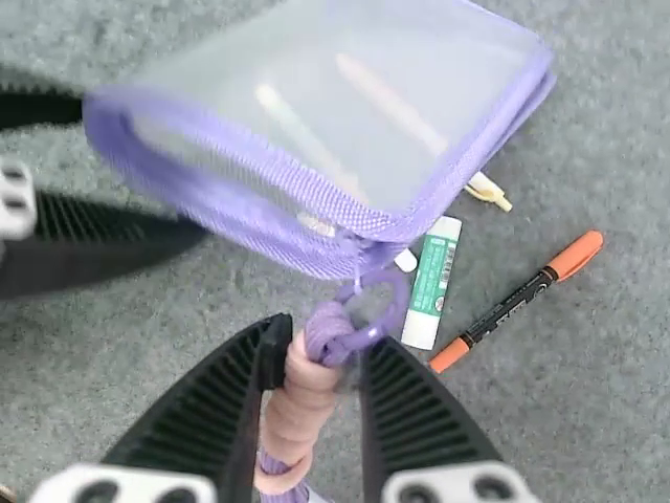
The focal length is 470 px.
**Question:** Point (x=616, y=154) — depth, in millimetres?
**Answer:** Looks like 322 millimetres.

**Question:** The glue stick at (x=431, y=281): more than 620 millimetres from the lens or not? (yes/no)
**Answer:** No

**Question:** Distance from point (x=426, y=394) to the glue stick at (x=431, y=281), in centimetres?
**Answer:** The distance is about 20.1 centimetres.

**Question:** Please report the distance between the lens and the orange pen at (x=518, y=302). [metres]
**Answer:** Estimated at 0.304 metres.

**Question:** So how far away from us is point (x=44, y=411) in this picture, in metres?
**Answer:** Point (x=44, y=411) sits about 0.269 metres away.

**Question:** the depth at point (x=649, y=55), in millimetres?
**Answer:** Around 330 millimetres.

